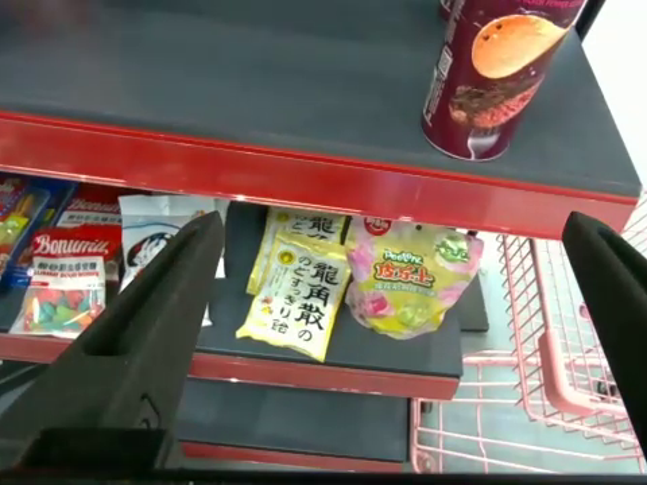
### Determine whether the surface at (177, 189) is positioned farther from the camera than the green pouch at pixel (407, 275).
nope

### What distance separates the surface at (542, 454) from the camera, in millimetres?
1046mm

### I want to know how far the surface at (258, 422) is from the camera. Use millimetres.
969mm

### The surface at (407, 239) is how far from the camera, in millimetres?
561mm

### The surface at (23, 158) — depth, in millimetres?
309mm

### depth check: the surface at (456, 456) vs the surface at (88, 174), which is farther
the surface at (456, 456)

